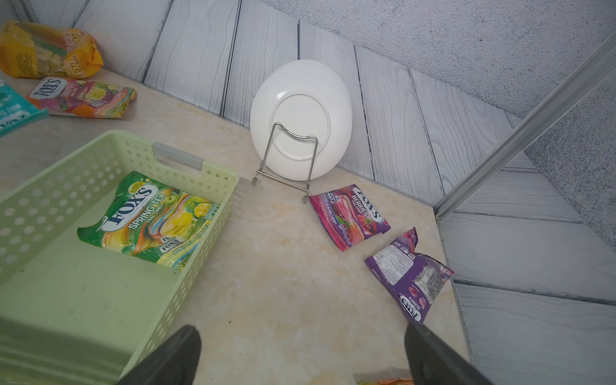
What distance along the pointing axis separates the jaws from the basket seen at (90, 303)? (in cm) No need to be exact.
I'd say 12cm.
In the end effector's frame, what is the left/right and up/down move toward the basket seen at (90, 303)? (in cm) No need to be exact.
Shift 26cm left and 13cm down.
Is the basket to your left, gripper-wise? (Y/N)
Y
